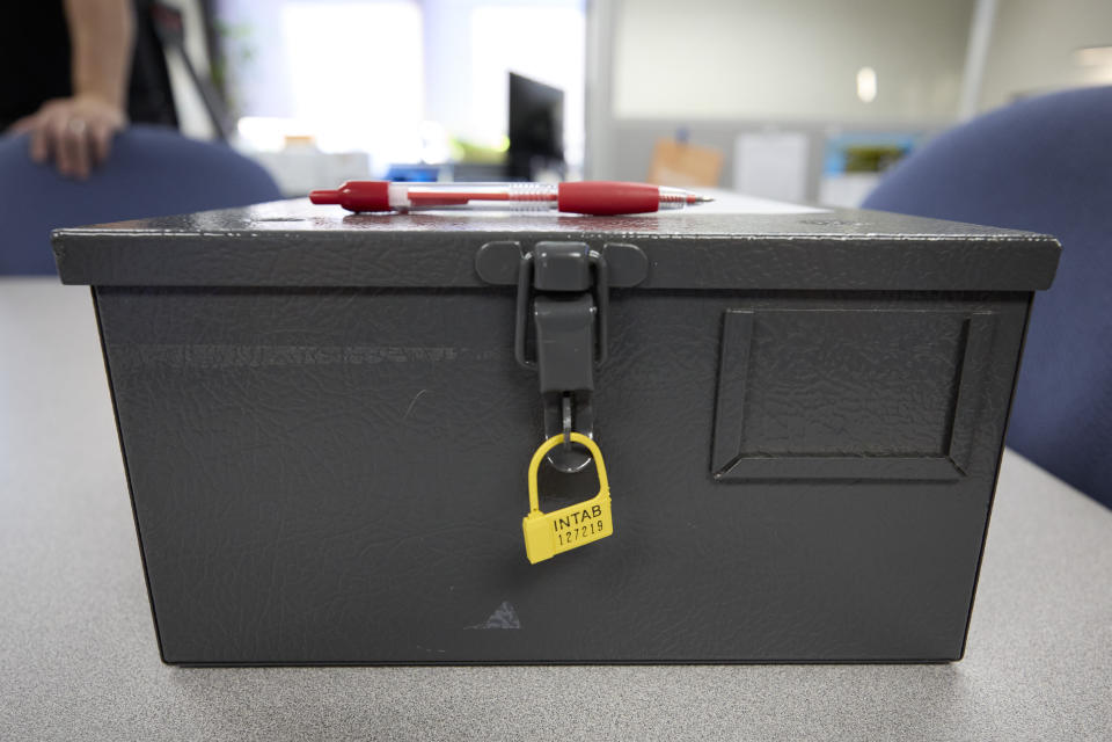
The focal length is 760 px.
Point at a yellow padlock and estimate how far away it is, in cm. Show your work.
Position in the image: (569, 517)
Edge pixels: (550, 558), (590, 438)
Span in the image = sqrt((590 - 550)**2 + (558 - 438)**2) = 126 px
Physical span ~ 3.8 cm
Depth = focal length * physical span / span in the image = 760 * 3.8 / 126 = 22.9 cm
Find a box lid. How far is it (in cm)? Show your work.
Position in the image: (463, 233)
Edge pixels: (53, 240), (1054, 254)
Span in the image = sqrt((1054 - 53)**2 + (254 - 240)**2) = 1001 px
Physical span ~ 29.0 cm
Depth = focal length * physical span / span in the image = 760 * 29.0 / 1001 = 22.0 cm
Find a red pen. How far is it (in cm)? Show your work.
Position in the image: (507, 195)
Edge pixels: (309, 195), (712, 198)
Span in the image = sqrt((712 - 309)**2 + (198 - 195)**2) = 403 px
Physical span ~ 14.7 cm
Depth = focal length * physical span / span in the image = 760 * 14.7 / 403 = 27.7 cm
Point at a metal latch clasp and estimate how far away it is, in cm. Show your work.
Position in the image: (563, 325)
Edge pixels: (558, 241), (572, 471)
Span in the image = sqrt((572 - 558)**2 + (471 - 241)**2) = 230 px
Physical span ~ 6.7 cm
Depth = focal length * physical span / span in the image = 760 * 6.7 / 230 = 22.1 cm
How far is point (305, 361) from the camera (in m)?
0.23
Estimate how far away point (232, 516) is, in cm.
24.2
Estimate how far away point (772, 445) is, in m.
0.24
